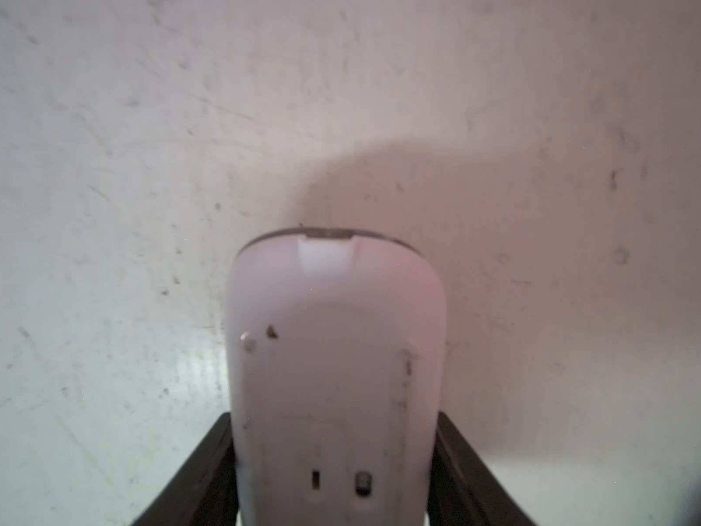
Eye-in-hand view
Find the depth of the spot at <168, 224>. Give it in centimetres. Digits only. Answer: 9.4
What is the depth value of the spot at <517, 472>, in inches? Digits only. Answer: 4.2
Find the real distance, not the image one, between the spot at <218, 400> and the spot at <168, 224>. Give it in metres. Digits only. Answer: 0.061
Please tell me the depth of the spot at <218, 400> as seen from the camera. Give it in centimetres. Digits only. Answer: 10.6
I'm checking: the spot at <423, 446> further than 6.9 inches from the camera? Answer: no
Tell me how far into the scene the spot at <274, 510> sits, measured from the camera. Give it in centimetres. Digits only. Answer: 7.5
